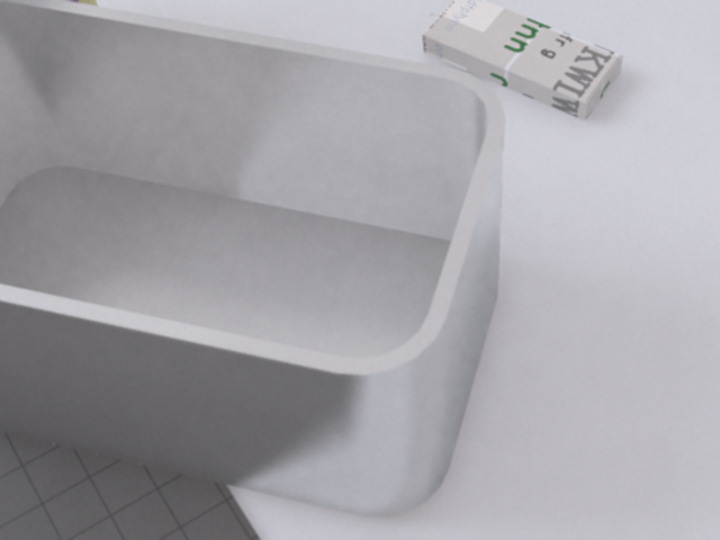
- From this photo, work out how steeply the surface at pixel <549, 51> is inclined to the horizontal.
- Approx. 0°
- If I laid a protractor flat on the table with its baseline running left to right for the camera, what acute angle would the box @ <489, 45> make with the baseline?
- Approx. 34°
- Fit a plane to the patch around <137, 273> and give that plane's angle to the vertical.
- Approx. 90°
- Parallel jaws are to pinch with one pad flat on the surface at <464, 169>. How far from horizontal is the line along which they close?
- Approx. 0°
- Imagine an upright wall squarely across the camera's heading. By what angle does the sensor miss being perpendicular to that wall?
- Approx. 37°
